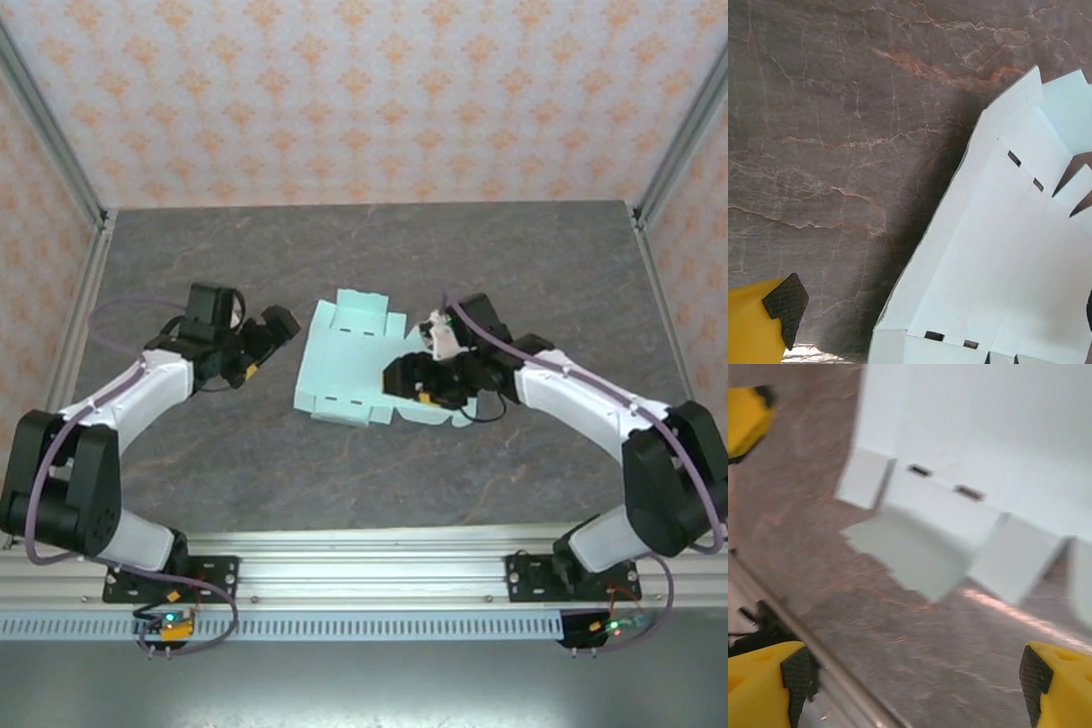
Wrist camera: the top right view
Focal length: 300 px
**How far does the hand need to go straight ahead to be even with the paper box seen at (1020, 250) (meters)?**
The paper box seen at (1020, 250): 0.137 m.

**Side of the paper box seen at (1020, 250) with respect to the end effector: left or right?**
For the paper box seen at (1020, 250), it's right.

